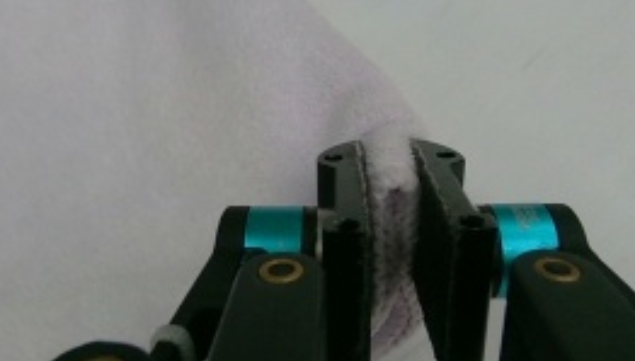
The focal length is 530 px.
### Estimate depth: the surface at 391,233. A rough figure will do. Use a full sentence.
The surface at 391,233 lies at roughly 99 mm from the camera.

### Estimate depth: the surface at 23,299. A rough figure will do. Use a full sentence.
The surface at 23,299 lies at roughly 155 mm from the camera.

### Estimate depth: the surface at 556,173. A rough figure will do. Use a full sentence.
The surface at 556,173 lies at roughly 155 mm from the camera.

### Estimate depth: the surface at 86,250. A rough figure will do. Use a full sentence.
The surface at 86,250 lies at roughly 160 mm from the camera.

